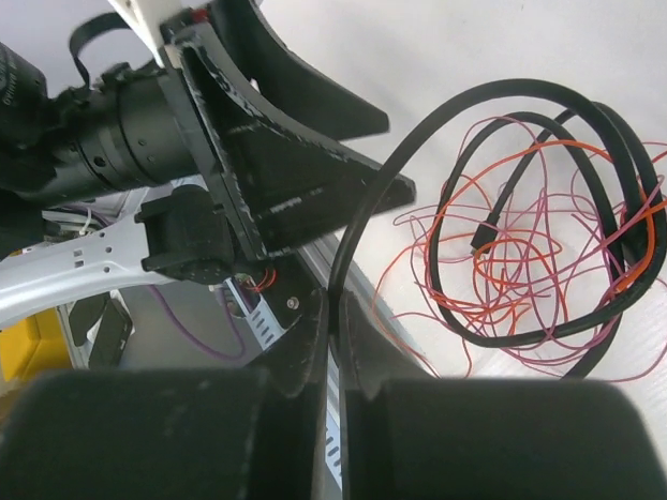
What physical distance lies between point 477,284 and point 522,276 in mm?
37

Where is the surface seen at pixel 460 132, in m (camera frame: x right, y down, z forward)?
(0.113, -0.104, 0.370)

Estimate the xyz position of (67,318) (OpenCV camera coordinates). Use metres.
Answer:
(-0.510, 0.131, 0.796)

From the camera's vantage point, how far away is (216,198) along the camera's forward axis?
0.610 feet

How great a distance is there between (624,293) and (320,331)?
0.133m

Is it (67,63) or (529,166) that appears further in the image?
(67,63)

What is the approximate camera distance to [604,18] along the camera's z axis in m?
0.308

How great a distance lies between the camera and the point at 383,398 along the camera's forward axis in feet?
0.110

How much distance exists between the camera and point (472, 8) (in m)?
0.368

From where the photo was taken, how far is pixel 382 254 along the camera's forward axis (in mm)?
412

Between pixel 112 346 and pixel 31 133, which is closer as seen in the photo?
pixel 31 133

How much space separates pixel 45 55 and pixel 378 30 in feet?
1.312

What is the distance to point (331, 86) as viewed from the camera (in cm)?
26.6

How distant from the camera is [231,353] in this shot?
1.771ft

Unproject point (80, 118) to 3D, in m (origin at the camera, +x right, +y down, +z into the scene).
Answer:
(-0.123, -0.064, 0.203)

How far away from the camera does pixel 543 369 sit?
0.321 m

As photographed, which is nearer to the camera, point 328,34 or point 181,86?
point 181,86

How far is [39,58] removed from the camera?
1.652 feet

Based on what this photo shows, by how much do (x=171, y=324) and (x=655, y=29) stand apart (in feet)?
2.054

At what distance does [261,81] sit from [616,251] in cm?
21.4

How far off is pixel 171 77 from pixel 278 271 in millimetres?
337

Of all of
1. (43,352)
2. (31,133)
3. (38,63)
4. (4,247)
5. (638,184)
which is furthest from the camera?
(43,352)

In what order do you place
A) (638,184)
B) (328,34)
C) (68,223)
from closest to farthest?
(638,184)
(328,34)
(68,223)
